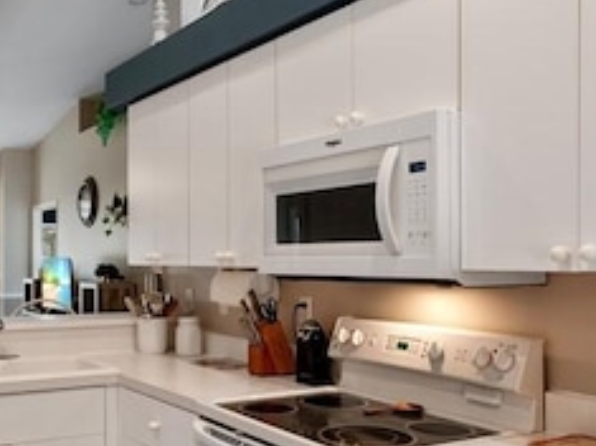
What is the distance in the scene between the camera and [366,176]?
2.08 m

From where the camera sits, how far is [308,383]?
2.59 metres

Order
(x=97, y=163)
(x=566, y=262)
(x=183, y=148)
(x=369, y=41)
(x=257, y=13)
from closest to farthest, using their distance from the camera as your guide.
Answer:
(x=566, y=262), (x=369, y=41), (x=257, y=13), (x=183, y=148), (x=97, y=163)

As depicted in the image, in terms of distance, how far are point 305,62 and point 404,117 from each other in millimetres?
539

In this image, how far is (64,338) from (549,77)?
2337mm

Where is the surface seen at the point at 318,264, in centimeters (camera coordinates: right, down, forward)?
(5, 13, 222)

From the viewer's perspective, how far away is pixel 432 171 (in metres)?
1.88

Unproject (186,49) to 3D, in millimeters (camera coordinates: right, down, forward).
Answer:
(-461, -687, 2904)

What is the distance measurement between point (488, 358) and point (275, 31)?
125 cm

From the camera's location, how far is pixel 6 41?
5.26 metres

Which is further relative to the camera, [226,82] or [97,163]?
[97,163]

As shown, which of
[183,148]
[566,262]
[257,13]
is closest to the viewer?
[566,262]

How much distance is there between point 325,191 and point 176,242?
1.00 meters

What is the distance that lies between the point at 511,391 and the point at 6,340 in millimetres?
2088

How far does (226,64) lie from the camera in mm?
2743

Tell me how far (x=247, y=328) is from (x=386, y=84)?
1.39 meters

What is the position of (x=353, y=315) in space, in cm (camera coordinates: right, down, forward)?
(18, 33, 261)

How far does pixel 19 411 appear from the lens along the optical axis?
8.04 feet

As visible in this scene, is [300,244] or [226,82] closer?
[300,244]

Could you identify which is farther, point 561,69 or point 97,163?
point 97,163

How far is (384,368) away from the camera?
7.85 feet

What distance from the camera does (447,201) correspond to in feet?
6.13

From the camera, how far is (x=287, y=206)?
7.80 ft
